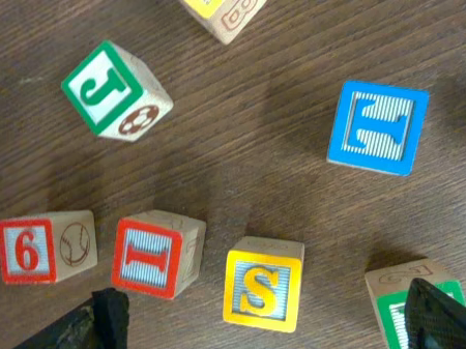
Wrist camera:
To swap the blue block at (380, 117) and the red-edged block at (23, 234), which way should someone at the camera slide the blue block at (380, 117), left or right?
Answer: left
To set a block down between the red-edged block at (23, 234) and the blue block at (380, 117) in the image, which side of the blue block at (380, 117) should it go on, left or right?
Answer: left
